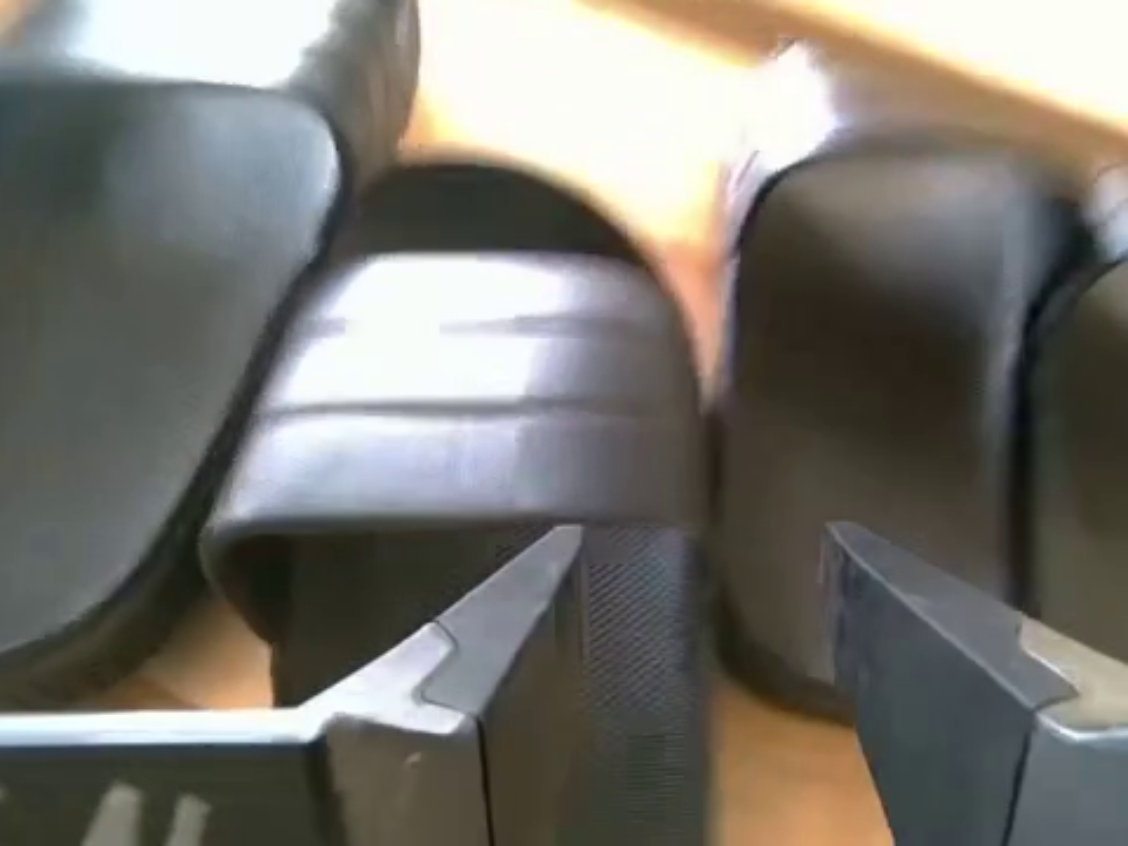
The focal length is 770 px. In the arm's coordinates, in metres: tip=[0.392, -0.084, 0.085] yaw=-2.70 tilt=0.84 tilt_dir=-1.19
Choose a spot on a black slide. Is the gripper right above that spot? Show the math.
Black slide: pixel (153, 163)
Going straight down, the gripper lands at: (667, 655)
Offset right in the image ≈ -0.139 m
Offset up in the image ≈ 0.122 m
Image right, in the arm's axes = (cos(yaw), sin(yaw)) = (cos(-2.70), sin(-2.70)) = (-0.904, -0.427)
Image up, in the arm's axes = (-sin(yaw), cos(yaw)) = (0.427, -0.904)
Move = offset right × image right + offset up × image up = -0.139 × (-0.904, -0.427) + 0.122 × (0.427, -0.904) = (0.178, -0.051) m
New position = tip + move = (0.392, -0.084) + (0.178, -0.051) = (0.570, -0.135) m
Distance to move = √(0.178² + (-0.051)²) = 0.185 m
Lined up (within 0.02 m)? 0.185 ≥ 0.02, so no
